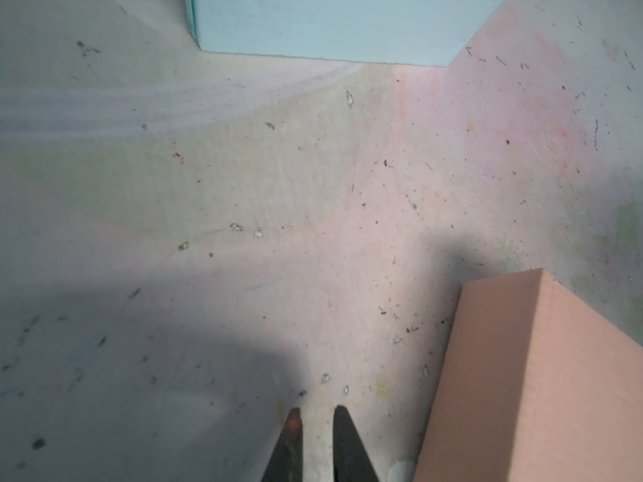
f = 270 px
Depth to the surface at (47,257), please. I need it in inches. Number only.
3.5
How much distance separates the camera from the surface at (96,30) in inches? Number only.
4.4
Give me the range from the camera to the surface at (405,420). I need it in inches. Number only.
4.8
Judging from the image, how far is the surface at (405,420) from the surface at (47,257) in inches? Number only.
6.1
Which is farther away in this picture, the surface at (558,291) or the surface at (327,95)?
surface at (327,95)
What depth does the camera see the surface at (423,243) at in inches? Number only.
5.8
